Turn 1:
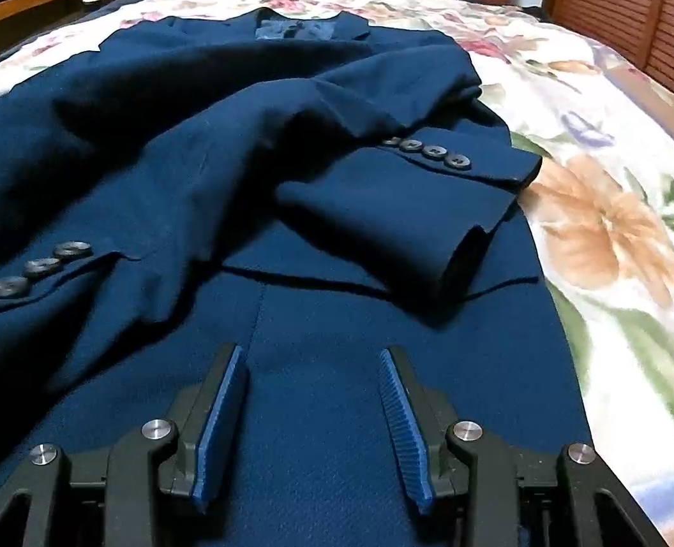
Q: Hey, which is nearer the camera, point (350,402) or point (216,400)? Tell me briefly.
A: I'd say point (216,400).
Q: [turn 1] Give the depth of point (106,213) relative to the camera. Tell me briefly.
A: Point (106,213) sits about 149 mm away.
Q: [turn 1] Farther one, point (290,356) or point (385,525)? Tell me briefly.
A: Point (290,356) is further.
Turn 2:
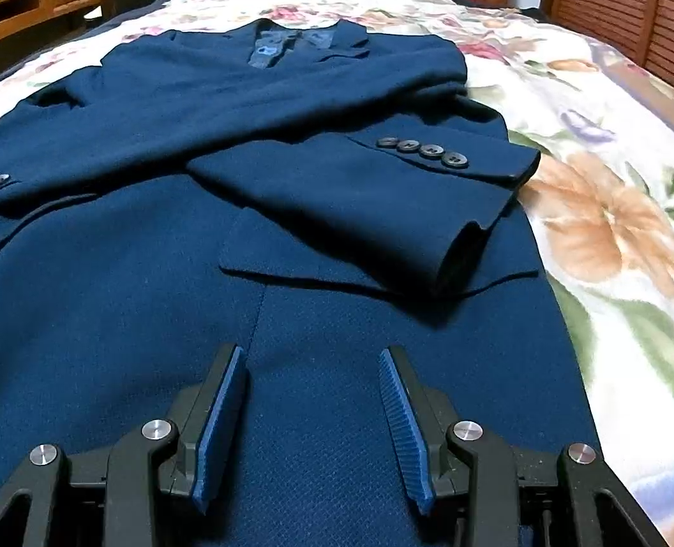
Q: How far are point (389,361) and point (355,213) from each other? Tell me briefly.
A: Close to 58 mm.
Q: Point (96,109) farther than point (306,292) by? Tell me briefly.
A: Close to 109 mm.
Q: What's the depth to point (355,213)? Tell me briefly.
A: The camera is 140 mm from point (355,213).
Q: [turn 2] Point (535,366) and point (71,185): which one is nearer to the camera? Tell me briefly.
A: That would be point (535,366).
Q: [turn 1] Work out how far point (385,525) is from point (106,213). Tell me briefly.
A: About 153 mm apart.
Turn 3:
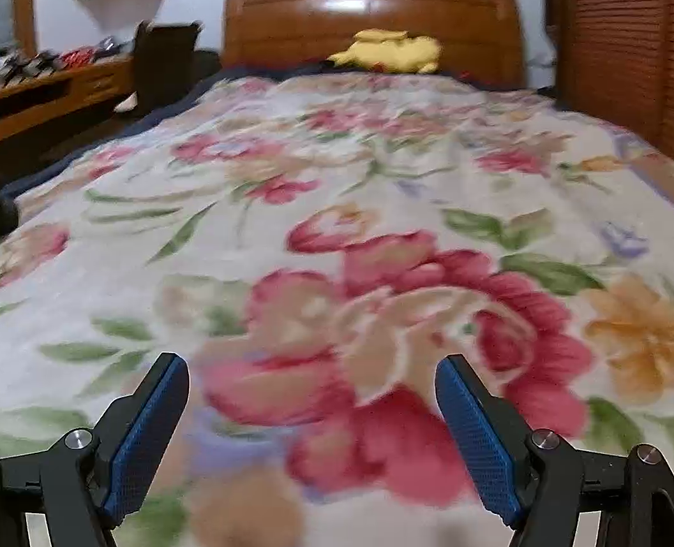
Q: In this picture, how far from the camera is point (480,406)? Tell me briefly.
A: It's 87 mm away.
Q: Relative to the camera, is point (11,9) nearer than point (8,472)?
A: No.
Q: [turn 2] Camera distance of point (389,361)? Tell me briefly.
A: It's about 103 mm away.
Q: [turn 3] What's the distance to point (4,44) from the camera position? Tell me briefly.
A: That's 1144 mm.
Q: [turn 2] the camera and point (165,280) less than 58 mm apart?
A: No.
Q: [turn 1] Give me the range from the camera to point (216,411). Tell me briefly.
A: Around 81 mm.
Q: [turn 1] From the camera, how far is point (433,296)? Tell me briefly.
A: Its depth is about 127 mm.
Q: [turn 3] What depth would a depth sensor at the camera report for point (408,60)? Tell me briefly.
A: Its depth is about 1319 mm.
